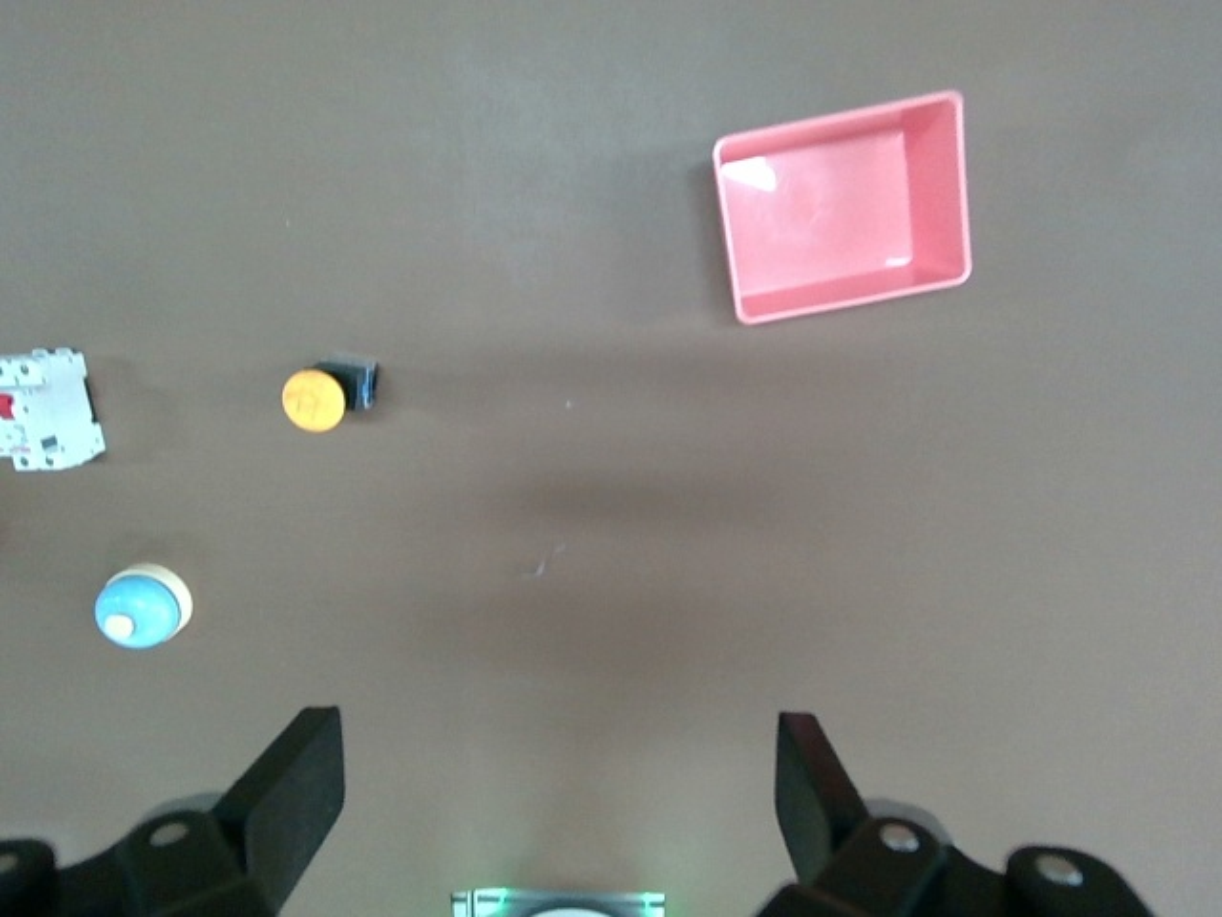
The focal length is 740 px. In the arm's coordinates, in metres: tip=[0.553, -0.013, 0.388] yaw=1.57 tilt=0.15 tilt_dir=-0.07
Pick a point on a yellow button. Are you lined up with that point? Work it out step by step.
Yellow button: pixel (312, 396)
Going straight down, the gripper lands at: (600, 403)
Gap right in the picture ≈ -0.177 m
Gap up in the picture ≈ 0.022 m
Picture right, in the arm's axes = (cos(yaw), sin(yaw)) = (cos(1.57), sin(1.57)) = (0.001, 1.000)
Picture up, in the arm's axes = (-sin(yaw), cos(yaw)) = (-1.000, 0.001)
Move = gap right · picture right + gap up · picture up = -0.177 · (0.001, 1.000) + 0.022 · (-1.000, 0.001) = (-0.022, -0.177) m
Target = tip + move = (0.553, -0.013) + (-0.022, -0.177) = (0.531, -0.190) m
Length of the move = √((-0.022)² + (-0.177)²) = 0.178 m
Lined up (within 0.02 m)? 0.178 ≥ 0.02, so no
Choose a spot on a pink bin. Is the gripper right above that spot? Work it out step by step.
Pink bin: pixel (842, 205)
Going straight down, the gripper lands at: (600, 403)
Gap right in the picture ≈ 0.166 m
Gap up in the picture ≈ 0.136 m
Picture right, in the arm's axes = (cos(yaw), sin(yaw)) = (cos(1.57), sin(1.57)) = (0.001, 1.000)
Picture up, in the arm's axes = (-sin(yaw), cos(yaw)) = (-1.000, 0.001)
Move = gap right · picture right + gap up · picture up = 0.166 · (0.001, 1.000) + 0.136 · (-1.000, 0.001) = (-0.136, 0.166) m
Target = tip + move = (0.553, -0.013) + (-0.136, 0.166) = (0.417, 0.153) m
Length of the move = √((-0.136)² + 0.166²) = 0.215 m
Lined up (within 0.02 m)? 0.215 ≥ 0.02, so no
